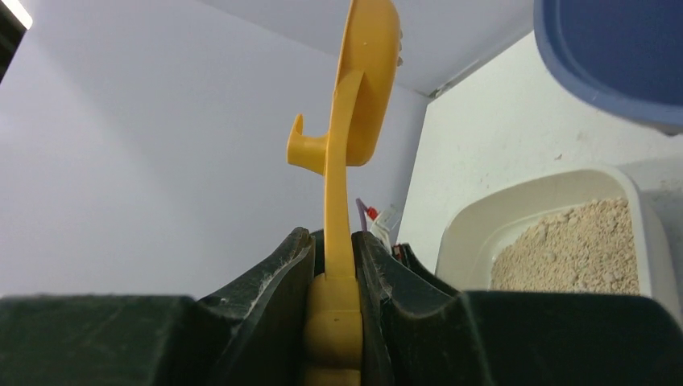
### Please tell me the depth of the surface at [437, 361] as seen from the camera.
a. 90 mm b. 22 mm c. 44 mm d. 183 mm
c.

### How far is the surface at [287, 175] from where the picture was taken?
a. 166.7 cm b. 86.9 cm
b.

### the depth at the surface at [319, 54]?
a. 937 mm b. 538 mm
a.

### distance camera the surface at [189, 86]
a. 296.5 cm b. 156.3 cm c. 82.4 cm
c.

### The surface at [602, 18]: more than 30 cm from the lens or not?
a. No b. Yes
a.

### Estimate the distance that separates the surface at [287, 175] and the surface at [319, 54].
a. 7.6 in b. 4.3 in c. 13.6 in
c.

